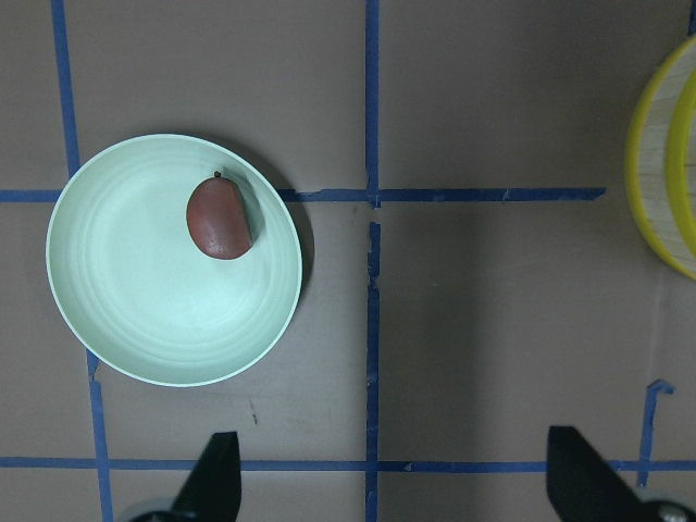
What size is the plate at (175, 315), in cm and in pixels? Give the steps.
Physical size: about 19.7 cm
Edge pixels: (46, 260), (300, 260)
Apparent size = 300 - 46 = 254 px
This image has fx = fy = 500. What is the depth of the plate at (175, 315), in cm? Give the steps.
Depth = focal length * physical size / apparent size = 500 * 19.7 / 254 = 38.8 cm
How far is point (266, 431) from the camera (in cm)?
44.7
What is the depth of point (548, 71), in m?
0.388
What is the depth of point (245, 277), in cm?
41.7
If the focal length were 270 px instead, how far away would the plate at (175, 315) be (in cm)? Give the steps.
Depth = focal length * physical size / apparent size = 270 * 19.7 / 254 = 20.9 cm
